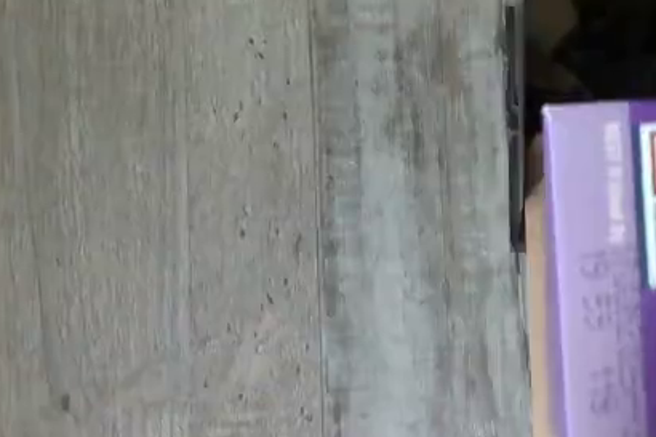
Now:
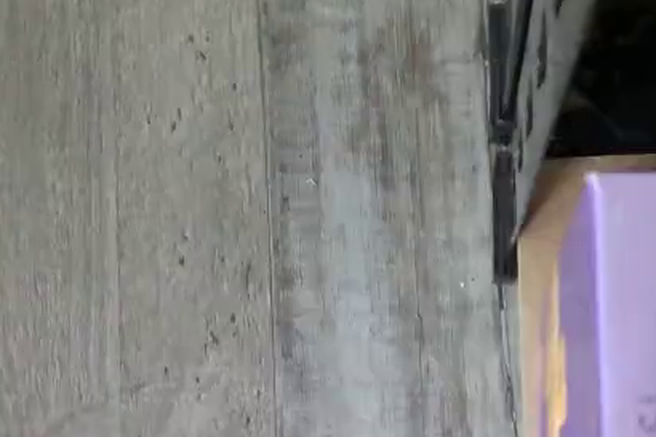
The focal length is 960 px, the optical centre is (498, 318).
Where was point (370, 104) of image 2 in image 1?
[404, 96]
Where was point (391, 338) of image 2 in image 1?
[422, 299]
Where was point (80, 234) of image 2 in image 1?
[156, 209]
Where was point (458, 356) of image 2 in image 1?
[480, 315]
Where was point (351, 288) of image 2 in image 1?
[387, 256]
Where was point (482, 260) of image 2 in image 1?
[501, 230]
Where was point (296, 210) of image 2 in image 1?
[340, 188]
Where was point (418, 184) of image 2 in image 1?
[446, 165]
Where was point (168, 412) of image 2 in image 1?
[230, 362]
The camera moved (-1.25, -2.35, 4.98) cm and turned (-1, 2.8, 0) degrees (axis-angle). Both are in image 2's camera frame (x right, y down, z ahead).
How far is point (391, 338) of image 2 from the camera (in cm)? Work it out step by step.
Same point in image 1: (422, 299)
Lens distortion: small
Without the rotation = (422, 299) rotated by (1, -2.8, 0) degrees = (375, 282)
Shift in y = 282 - 338 = -56 px
Pixels from centre = 282 - 318 = -36 px
Depth = (focal length * move down - pixels from centre * move ahead) / shift = (960 * (-2.35) - (-36) * 4.98) / (-56) = (-2256 - (-179.28)) / (-56) = -2076.72 / (-56) = 37.1 cm
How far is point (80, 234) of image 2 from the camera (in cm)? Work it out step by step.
Same point in image 1: (156, 209)
Lens distortion: small
Without the rotation = (156, 209) rotated by (1, -2.8, 0) degrees = (101, 190)
Shift in y = 190 - 234 = -44 px
Pixels from centre = 190 - 318 = -128 px
Depth = (focal length * move down - pixels from centre * move ahead) / shift = (960 * (-2.35) - (-128) * 4.98) / (-44) = (-2256 - (-637.44)) / (-44) = -1618.56 / (-44) = 36.8 cm
